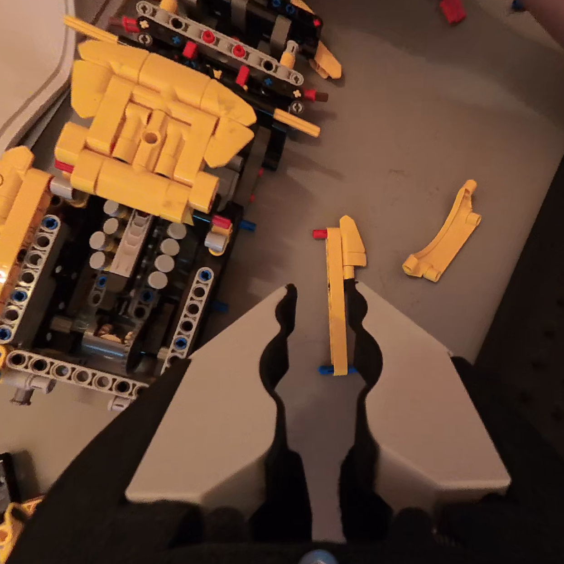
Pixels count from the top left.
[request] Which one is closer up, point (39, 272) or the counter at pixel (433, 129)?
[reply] Point (39, 272) sits closer.
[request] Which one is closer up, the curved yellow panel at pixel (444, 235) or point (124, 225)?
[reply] Point (124, 225) sits closer.
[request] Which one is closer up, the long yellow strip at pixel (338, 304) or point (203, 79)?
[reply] Point (203, 79) sits closer.
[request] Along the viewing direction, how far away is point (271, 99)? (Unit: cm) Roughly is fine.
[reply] Approximately 21 centimeters.
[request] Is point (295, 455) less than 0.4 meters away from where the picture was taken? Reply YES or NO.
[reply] YES
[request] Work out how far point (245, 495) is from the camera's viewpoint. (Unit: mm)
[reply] Looks like 66 millimeters.
